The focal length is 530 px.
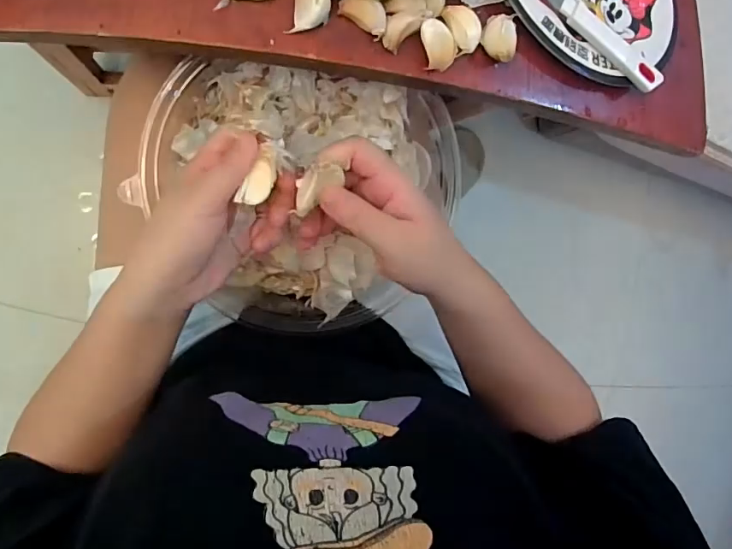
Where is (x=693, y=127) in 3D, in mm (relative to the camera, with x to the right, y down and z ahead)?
(296, -119, 386)

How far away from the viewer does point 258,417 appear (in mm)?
281

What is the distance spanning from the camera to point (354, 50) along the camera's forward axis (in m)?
0.31

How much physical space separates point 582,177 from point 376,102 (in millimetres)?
849

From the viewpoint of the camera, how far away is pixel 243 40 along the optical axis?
0.969ft

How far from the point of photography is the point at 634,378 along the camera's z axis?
4.395 feet

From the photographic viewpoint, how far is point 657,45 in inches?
14.01

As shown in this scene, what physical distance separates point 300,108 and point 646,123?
28.7 centimetres

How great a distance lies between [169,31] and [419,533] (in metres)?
0.31

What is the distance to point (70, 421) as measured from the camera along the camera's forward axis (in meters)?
0.29

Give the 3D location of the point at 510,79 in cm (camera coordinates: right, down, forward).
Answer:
(10.6, -13.4, 34.3)

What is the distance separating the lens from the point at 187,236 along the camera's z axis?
0.965 ft

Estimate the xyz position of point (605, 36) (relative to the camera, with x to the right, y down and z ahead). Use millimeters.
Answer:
(184, -168, 332)

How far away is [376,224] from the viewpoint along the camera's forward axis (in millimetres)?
313

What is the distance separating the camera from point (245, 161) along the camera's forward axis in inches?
11.94
